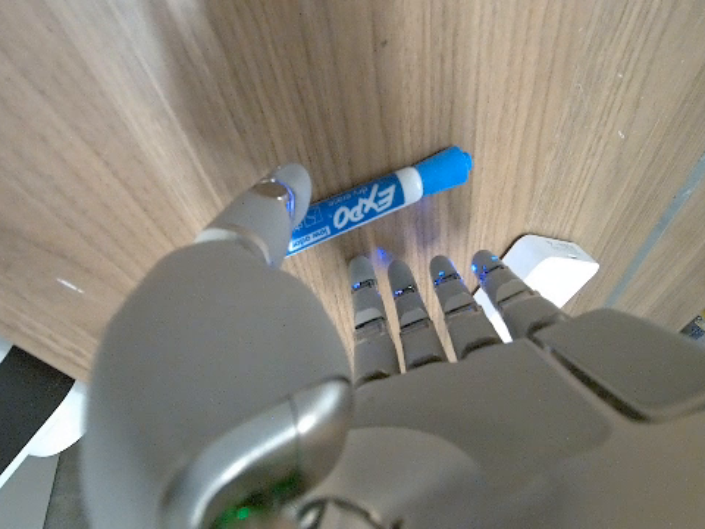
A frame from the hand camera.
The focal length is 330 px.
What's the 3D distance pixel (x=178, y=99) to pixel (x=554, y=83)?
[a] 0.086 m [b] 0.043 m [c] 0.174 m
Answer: c
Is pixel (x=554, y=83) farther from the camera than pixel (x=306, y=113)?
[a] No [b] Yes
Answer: b
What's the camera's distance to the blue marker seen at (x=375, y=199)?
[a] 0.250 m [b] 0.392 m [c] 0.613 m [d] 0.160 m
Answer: d
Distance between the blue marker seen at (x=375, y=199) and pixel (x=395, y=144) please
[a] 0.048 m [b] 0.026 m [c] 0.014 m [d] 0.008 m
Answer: b
